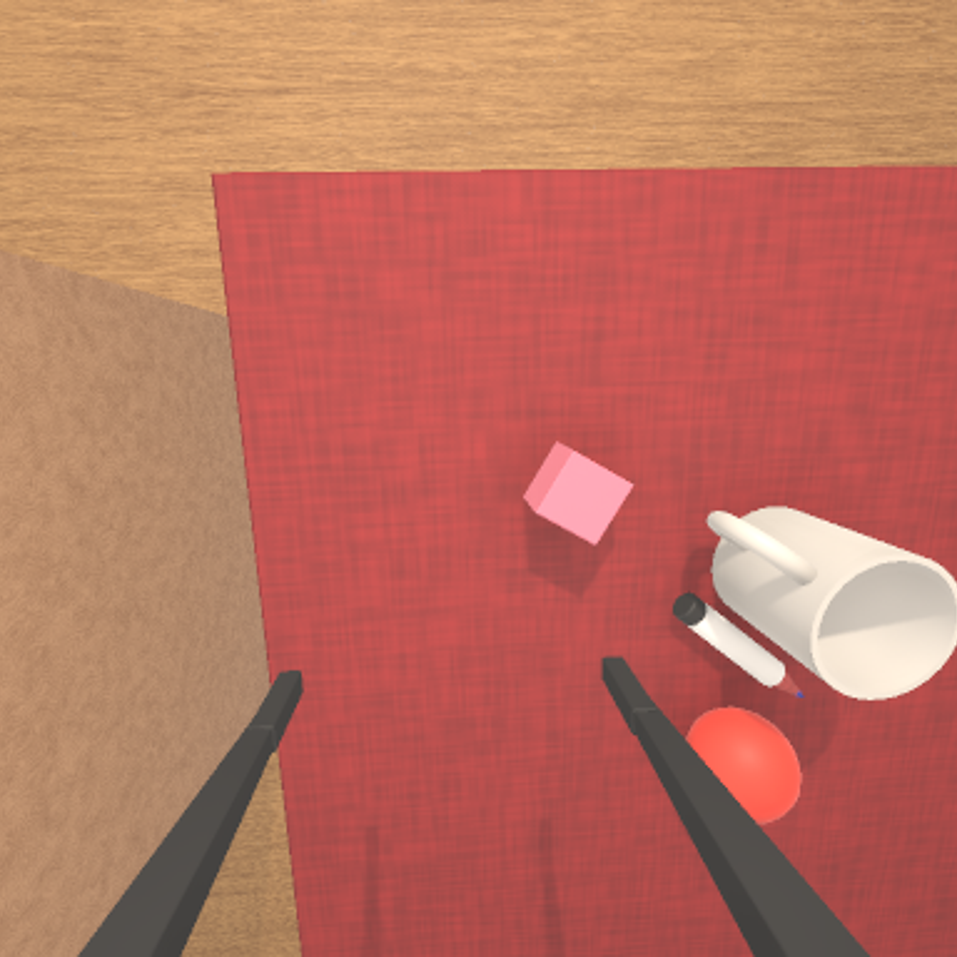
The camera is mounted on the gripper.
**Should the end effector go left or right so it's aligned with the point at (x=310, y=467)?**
Hmm, left.

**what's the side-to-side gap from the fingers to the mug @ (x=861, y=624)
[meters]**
Estimate: 0.210 m right.

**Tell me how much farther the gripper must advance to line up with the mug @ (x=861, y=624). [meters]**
I'd say 0.100 m.

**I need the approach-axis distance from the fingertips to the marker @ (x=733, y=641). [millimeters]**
The marker @ (x=733, y=641): 122 mm.

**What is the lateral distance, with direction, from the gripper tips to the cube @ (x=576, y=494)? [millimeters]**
My estimate is 61 mm right.

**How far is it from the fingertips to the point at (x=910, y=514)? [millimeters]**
About 300 mm.

